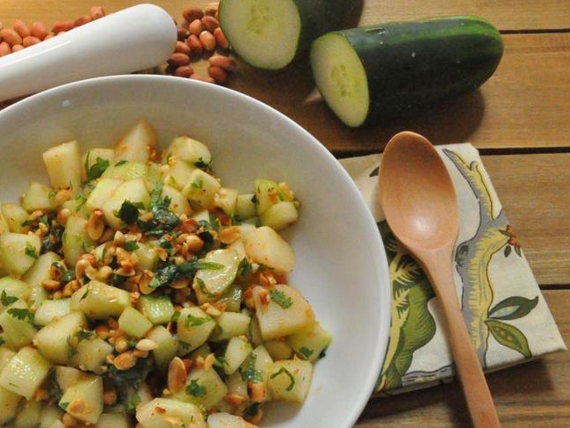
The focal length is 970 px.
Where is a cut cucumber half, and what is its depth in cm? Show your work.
Pixel: (341, 78)
Edge pixels: (324, 35), (358, 125)
Size in the image = sqrt((358 - 324)**2 + (125 - 35)**2) = 96 px
Physical size ~ 5.0 cm
Distance = focal length * physical size / size in the image = 970 * 5.0 / 96 = 50.5 cm
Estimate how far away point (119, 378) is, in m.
0.419
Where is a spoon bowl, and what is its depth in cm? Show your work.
Pixel: (418, 192)
Edge pixels: (400, 133), (435, 249)
Size in the image = sqrt((435 - 400)**2 + (249 - 133)**2) = 121 px
Physical size ~ 6.2 cm
Distance = focal length * physical size / size in the image = 970 * 6.2 / 121 = 49.7 cm
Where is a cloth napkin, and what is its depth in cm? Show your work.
Pixel: (478, 283)
Edge pixels: (437, 148), (485, 369)
Size in the image = sqrt((485 - 437)**2 + (369 - 148)**2) = 226 px
Physical size ~ 11.3 cm
Distance = focal length * physical size / size in the image = 970 * 11.3 / 226 = 48.5 cm
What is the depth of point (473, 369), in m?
0.458
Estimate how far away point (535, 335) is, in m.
0.474
